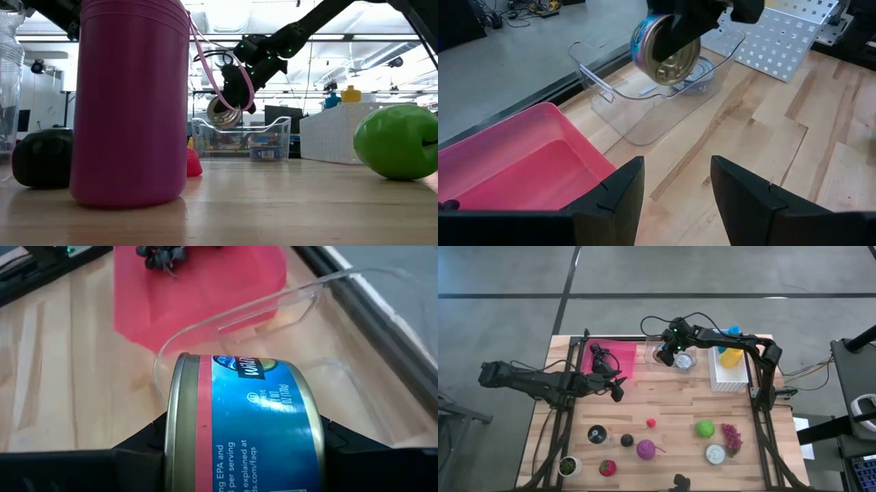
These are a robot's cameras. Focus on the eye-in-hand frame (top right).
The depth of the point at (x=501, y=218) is 0.034 m.
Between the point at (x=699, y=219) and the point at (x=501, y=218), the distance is 0.266 m.
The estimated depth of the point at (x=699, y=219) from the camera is 0.270 m.
